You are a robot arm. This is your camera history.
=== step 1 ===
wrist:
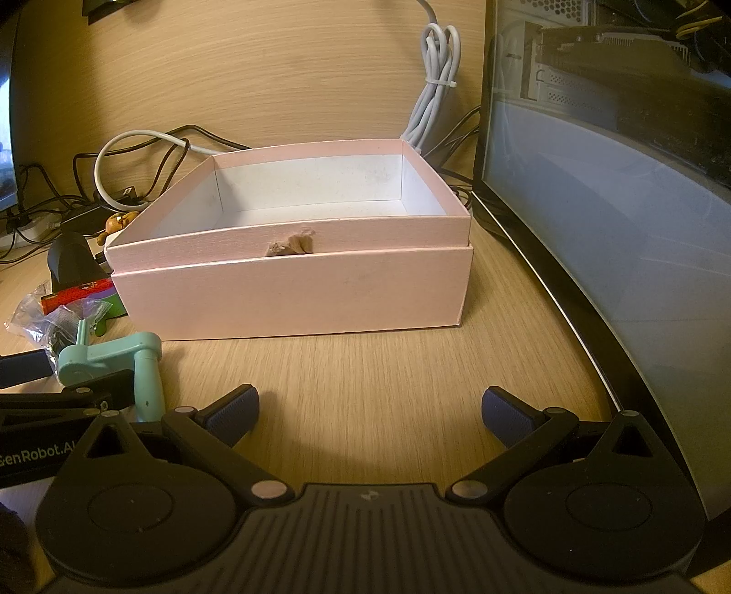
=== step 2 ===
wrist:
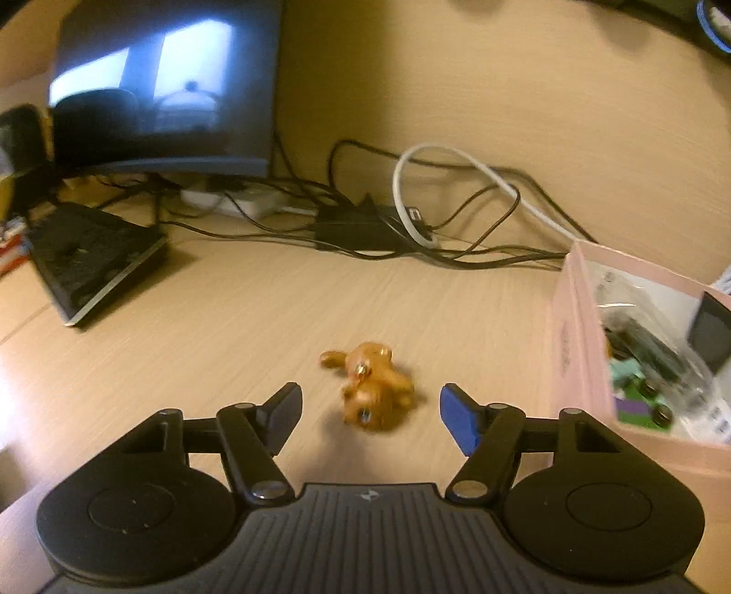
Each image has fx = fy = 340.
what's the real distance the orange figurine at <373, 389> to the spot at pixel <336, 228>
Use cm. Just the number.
20.9
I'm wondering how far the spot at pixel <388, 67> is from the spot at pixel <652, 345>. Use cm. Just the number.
35.5
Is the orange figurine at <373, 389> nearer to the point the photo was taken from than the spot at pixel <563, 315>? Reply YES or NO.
YES
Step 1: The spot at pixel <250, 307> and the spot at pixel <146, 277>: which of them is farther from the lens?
spot at pixel <250, 307>
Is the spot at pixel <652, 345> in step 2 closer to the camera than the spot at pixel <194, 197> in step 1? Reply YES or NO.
YES
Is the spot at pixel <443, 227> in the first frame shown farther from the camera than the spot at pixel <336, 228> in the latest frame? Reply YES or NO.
NO
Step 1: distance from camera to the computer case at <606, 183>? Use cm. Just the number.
12.6
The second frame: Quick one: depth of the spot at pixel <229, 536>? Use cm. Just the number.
4.3
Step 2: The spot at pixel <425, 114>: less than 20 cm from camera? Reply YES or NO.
NO
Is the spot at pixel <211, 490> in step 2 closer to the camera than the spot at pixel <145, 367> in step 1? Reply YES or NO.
YES
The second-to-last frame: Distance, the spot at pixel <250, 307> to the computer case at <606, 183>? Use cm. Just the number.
19.7
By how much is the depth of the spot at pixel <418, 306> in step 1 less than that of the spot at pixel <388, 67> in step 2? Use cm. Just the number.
10.2
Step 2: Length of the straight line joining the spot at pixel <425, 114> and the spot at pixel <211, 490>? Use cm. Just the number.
36.2
